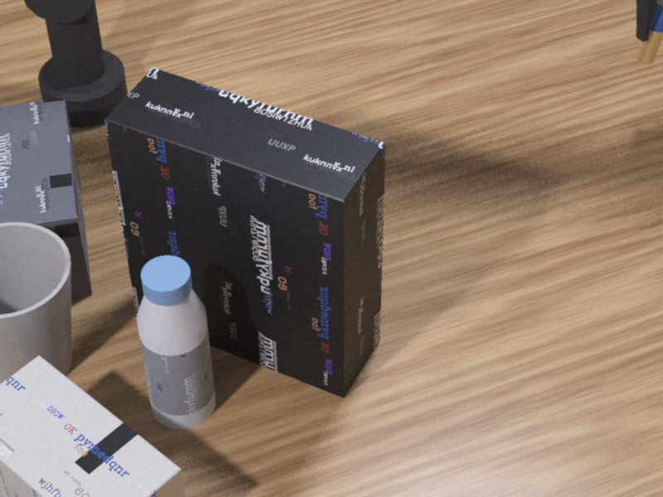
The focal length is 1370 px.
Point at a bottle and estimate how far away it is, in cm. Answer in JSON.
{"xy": [175, 345], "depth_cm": 84.9}
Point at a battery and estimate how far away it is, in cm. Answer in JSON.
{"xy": [653, 38], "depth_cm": 105.0}
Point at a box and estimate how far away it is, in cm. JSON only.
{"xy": [44, 178], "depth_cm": 96.5}
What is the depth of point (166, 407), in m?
0.897
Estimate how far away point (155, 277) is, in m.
0.831
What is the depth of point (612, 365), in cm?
94.7
